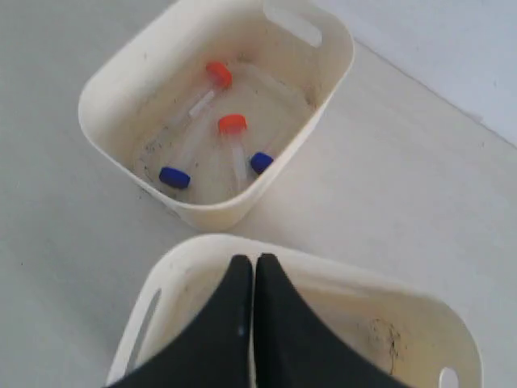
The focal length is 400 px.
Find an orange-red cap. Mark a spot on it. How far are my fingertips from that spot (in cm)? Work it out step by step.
Where the fingertips would meet: at (255, 282), depth ≈ 12.0 cm
Orange-red cap: at (218, 70), depth ≈ 49.0 cm
Forward = object depth − fingertip depth = 49.0 − 12.0 = 37.0 cm
Right of the fingertips ≈ -4.7 cm
Down from the fingertips ≈ -16.1 cm
Total distance = √(forward² + right² + down²) = √(37.0² + (-4.7)² + (-16.1)²) = 40.6 cm
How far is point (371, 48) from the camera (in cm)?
53.7
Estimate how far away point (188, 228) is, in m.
0.44
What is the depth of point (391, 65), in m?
0.54
